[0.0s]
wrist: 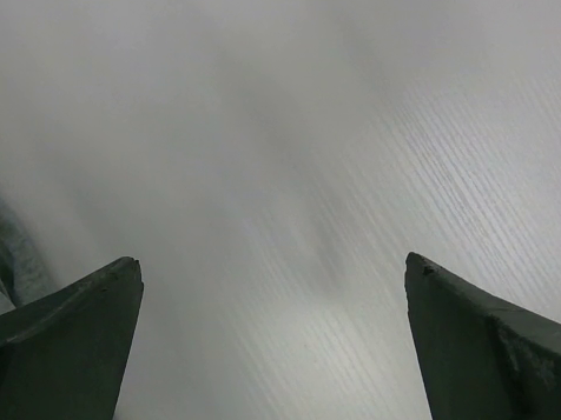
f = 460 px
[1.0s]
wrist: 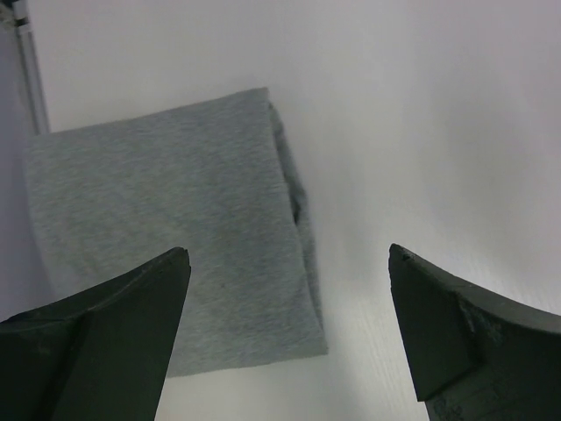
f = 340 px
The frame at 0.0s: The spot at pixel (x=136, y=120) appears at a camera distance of 232 mm.
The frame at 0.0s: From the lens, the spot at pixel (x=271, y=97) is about 236 mm away.
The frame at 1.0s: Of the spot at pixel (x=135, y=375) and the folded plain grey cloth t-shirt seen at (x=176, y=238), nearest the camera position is the spot at pixel (x=135, y=375).
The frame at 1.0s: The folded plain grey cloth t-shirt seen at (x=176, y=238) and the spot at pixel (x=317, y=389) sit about 175 mm from each other.
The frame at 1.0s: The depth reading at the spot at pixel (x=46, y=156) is 303 mm.
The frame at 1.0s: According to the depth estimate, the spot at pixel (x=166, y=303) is 122 mm from the camera.
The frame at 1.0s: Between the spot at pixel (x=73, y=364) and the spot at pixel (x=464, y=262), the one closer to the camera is the spot at pixel (x=73, y=364).
